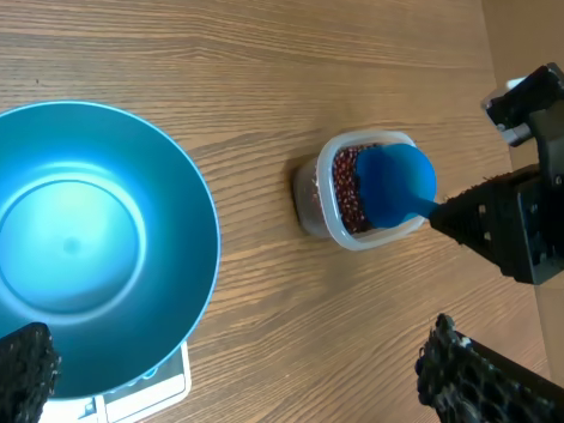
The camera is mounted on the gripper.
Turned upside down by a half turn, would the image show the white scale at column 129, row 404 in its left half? no
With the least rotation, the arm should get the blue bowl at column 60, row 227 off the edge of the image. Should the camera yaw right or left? right
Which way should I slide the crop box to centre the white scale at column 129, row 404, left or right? left
